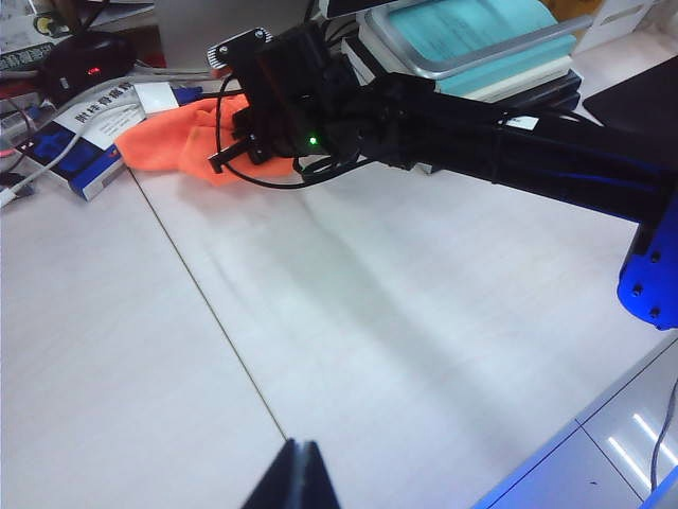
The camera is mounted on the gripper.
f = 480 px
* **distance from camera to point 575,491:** 115 cm.
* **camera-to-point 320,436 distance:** 45 cm.
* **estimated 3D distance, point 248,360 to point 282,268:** 11 cm.
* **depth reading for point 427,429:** 46 cm.
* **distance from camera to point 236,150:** 51 cm.
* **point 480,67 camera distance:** 61 cm.
